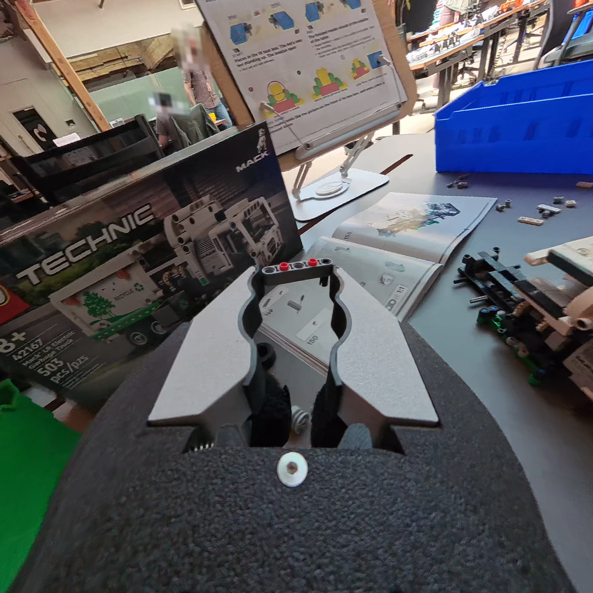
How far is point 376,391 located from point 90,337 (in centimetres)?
29.0

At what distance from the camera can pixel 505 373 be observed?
0.673ft

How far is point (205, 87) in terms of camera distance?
3.828 meters

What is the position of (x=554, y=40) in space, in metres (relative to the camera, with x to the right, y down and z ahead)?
(2.145, -2.125, 2.066)

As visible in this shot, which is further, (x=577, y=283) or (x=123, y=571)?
(x=577, y=283)

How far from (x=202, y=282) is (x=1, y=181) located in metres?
4.139

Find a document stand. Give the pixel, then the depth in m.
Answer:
(321, 96), 0.408 m

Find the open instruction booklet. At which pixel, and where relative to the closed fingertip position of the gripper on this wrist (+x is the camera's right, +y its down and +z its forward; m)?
(397, 253), offset (0.138, -0.044, 0.187)

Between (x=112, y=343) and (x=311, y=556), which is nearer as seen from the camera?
(x=311, y=556)

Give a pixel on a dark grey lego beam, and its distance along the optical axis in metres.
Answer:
(296, 272), 0.131 metres

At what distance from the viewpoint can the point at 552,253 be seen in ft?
0.561

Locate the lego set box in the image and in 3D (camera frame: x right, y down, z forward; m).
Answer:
(134,250), at (-0.164, -0.047, 0.252)

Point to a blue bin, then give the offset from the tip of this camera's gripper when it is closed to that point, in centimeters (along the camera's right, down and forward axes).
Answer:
(519,122), offset (33.3, -24.5, 21.8)

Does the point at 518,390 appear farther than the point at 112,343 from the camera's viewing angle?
No

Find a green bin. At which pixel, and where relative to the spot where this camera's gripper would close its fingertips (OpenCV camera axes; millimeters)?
(29, 449), offset (-206, 133, 39)

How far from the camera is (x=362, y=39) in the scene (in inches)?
16.66

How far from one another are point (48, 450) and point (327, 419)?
0.773 feet

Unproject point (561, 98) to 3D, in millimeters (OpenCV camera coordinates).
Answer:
(351, -262, 329)

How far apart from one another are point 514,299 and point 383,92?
418 mm

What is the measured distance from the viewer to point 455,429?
61 millimetres

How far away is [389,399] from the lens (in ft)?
0.221

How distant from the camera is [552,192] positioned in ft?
1.165

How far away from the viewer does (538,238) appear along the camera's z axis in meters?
0.301
